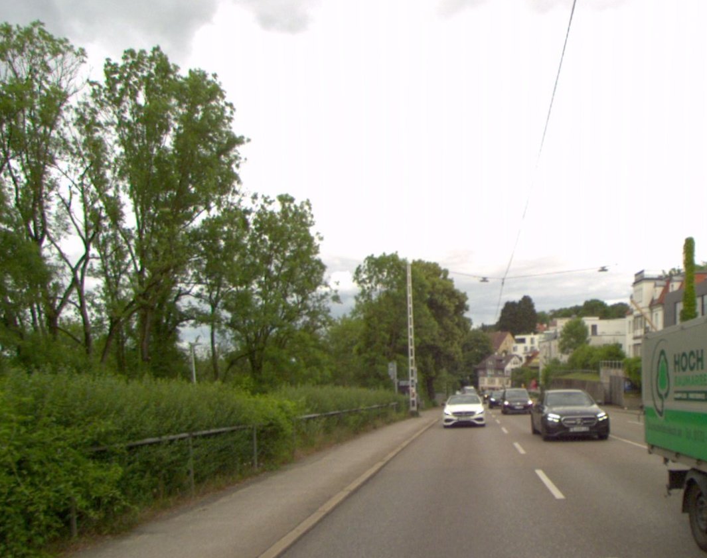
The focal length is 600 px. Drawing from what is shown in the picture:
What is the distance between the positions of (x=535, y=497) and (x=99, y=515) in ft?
18.7

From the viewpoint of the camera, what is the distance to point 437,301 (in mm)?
60909

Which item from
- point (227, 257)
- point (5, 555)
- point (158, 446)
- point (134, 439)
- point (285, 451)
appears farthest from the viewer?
point (227, 257)

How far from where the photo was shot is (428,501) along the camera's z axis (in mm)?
8662

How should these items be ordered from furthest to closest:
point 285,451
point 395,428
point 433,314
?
point 433,314 > point 395,428 > point 285,451

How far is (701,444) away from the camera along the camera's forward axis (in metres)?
4.61

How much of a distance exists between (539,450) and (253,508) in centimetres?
909

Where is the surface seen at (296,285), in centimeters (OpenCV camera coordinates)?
(-388, 65, 4761)

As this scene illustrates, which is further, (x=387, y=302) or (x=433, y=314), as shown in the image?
(x=433, y=314)

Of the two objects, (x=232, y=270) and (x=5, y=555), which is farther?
(x=232, y=270)

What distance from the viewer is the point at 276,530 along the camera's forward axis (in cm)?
703

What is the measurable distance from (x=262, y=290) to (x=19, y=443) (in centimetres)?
4124

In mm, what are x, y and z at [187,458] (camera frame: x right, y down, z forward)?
(-2197, 2444, 8472)

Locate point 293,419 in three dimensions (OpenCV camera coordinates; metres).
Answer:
(-1.23, 3.01, 13.14)

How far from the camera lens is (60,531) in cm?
615

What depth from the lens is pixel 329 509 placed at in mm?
8116

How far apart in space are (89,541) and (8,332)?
1065 inches

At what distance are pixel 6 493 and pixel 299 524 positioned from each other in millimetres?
3101

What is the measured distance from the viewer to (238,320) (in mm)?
42229

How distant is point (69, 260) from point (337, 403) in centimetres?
2045

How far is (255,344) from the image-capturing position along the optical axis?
49.4m

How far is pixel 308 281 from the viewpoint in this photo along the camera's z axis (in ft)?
155
